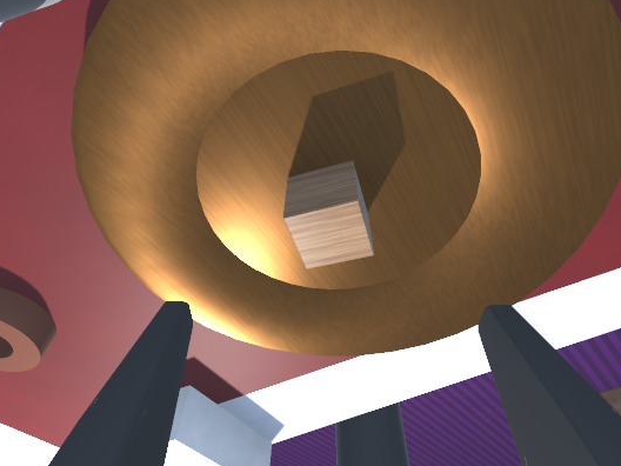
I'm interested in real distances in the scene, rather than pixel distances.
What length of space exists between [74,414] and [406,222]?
331 mm

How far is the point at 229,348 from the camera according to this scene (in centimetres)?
25.6

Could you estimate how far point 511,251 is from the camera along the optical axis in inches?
7.07

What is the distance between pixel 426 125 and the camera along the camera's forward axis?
14.8 cm

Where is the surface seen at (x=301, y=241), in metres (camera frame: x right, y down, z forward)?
(-0.004, 0.003, 0.150)

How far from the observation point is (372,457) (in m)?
0.462

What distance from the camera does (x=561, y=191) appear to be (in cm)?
15.7

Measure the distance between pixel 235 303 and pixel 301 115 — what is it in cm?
11.0

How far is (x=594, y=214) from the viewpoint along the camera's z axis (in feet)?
0.527

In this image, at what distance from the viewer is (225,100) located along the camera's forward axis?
0.466ft

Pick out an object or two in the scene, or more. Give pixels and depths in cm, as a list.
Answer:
- block [216,447]: 29.0 cm
- plate [374,77]: 13.7 cm
- cube [328,215]: 14.1 cm

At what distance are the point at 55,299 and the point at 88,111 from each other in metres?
0.146

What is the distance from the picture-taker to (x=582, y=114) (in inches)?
5.34

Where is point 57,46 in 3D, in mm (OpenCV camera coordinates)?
(-93, -68, 133)
